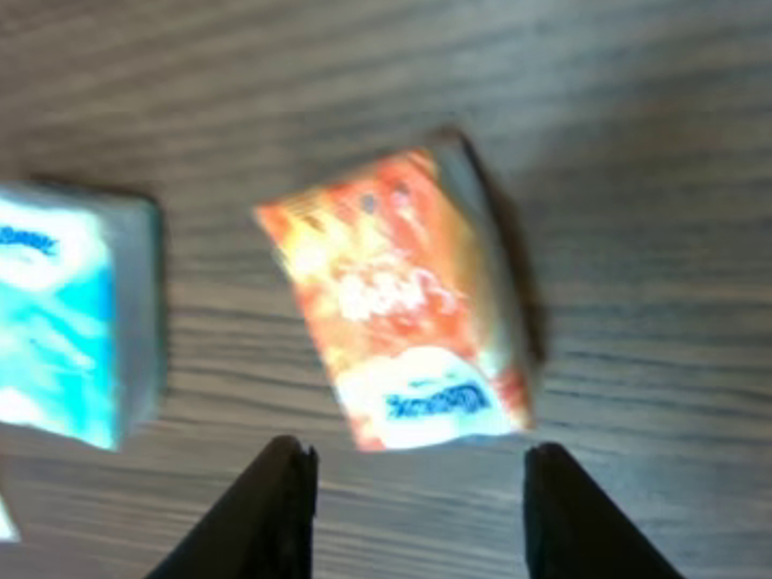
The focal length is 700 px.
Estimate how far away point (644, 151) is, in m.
0.171
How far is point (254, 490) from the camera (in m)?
0.076
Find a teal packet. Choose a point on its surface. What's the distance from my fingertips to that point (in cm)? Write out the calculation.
Where the fingertips would meet: pixel (434, 475), depth: about 9.5 cm
Teal packet: pixel (58, 269), depth: about 19.3 cm
Forward = object depth - fingertip depth = 19.3 - 9.5 = 9.8 cm
Right of the fingertips: about -10.5 cm
Down from the fingertips: about -2.1 cm
Distance = sqrt(forward^2 + right^2 + down^2) = sqrt(9.8^2 + (-10.5)^2 + (-2.1)^2) = 14.5 cm
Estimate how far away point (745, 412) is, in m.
0.183
